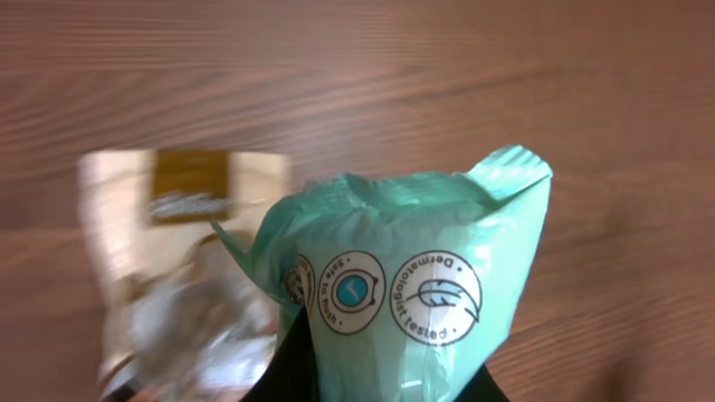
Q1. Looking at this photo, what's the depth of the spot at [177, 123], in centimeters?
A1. That's 31 centimeters.

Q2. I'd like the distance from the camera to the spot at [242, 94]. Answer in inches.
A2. Approximately 13 inches.

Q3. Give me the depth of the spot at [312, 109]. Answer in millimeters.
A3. Its depth is about 336 millimeters.

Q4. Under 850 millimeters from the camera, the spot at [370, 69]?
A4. yes

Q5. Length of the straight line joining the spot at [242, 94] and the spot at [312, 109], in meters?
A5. Around 0.06 meters, point to point.

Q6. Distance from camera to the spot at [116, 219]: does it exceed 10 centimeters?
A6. yes

